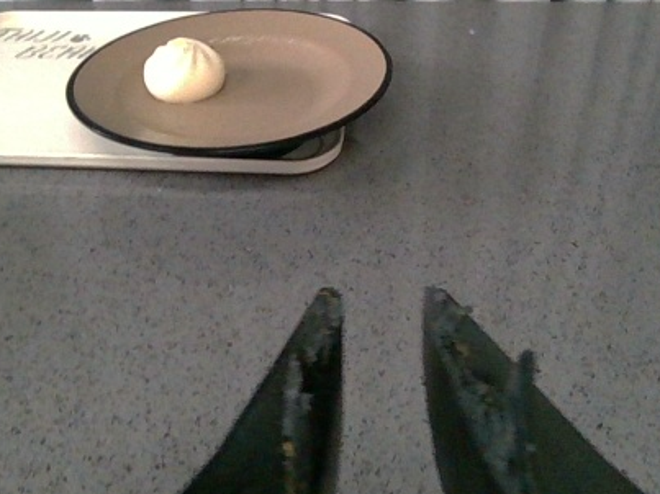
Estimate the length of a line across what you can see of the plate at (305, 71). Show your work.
Real size: about 21.5 cm
Edge pixels: (67, 83), (387, 83)
Size in pixels = 387 - 67 = 320 px
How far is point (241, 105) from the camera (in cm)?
46.5
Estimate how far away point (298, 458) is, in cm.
6.5
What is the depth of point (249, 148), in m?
0.36
